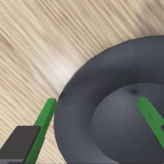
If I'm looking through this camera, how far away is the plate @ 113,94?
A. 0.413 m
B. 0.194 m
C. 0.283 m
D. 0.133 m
D
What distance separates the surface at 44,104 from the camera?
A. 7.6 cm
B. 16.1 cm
B
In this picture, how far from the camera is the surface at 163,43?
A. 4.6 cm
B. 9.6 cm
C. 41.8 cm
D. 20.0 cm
B
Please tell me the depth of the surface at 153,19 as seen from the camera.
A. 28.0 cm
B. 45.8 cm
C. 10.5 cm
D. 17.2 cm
C
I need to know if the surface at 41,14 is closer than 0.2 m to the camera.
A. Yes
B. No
A
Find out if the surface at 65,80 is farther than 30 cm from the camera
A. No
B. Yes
A
